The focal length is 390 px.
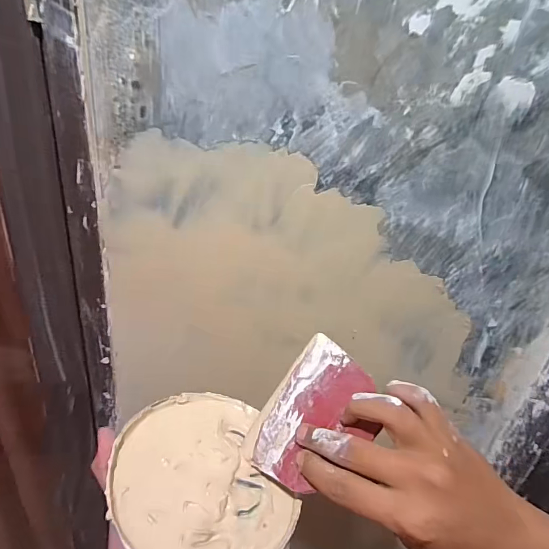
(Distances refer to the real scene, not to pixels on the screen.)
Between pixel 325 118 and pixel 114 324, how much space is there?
34.5 cm

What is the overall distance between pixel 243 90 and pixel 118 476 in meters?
0.358

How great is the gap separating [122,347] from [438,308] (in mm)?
409

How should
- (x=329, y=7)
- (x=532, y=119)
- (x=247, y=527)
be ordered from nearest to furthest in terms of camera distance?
1. (x=247, y=527)
2. (x=329, y=7)
3. (x=532, y=119)

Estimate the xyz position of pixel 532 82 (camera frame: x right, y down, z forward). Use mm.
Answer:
(240, -176, 409)

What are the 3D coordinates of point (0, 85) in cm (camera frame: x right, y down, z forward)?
(-27.1, -18.4, 39.4)

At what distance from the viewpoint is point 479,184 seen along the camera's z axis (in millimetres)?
443

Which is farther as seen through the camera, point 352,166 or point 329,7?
point 352,166

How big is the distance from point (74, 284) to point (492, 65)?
0.498m

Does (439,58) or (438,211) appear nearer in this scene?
(439,58)

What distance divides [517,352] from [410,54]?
0.384 m

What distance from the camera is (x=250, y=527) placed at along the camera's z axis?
0.894ft

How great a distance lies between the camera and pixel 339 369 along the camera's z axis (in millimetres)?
312

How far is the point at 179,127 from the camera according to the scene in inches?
16.03

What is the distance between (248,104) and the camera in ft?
1.321

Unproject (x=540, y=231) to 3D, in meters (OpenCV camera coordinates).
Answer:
(0.293, -0.044, 0.465)

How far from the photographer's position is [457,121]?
0.420 m

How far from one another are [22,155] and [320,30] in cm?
32.4

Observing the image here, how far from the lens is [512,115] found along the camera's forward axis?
1.374 ft

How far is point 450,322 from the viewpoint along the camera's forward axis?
1.668ft

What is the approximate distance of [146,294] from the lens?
18.54 inches

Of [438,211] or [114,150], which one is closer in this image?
[114,150]

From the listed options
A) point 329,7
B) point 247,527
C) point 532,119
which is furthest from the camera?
point 532,119
